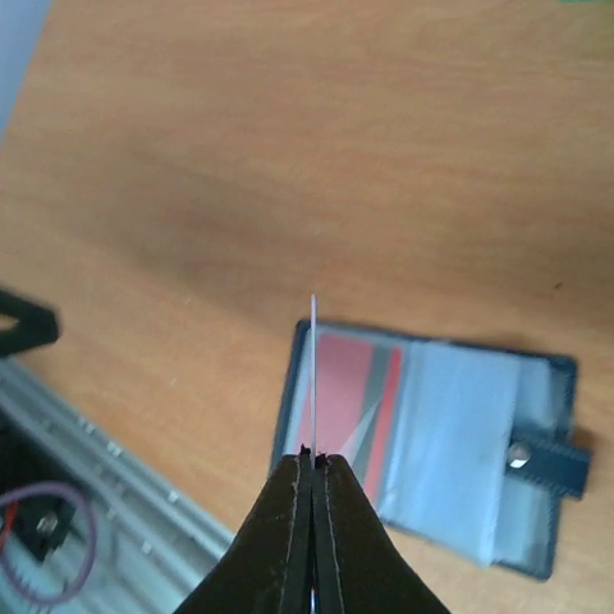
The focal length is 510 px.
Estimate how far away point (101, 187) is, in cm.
45.1
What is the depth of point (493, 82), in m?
0.282
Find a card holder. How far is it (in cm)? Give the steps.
Pixel: (453, 431)
Endpoints: (318, 433), (587, 473)
Apparent span = sqrt((587 - 318)**2 + (473 - 433)**2) = 272 px
Physical span ~ 13.5 cm
Distance from the camera = focal length * physical span / apparent span = 510 * 13.5 / 272 = 25.3 cm
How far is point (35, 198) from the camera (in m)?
0.504
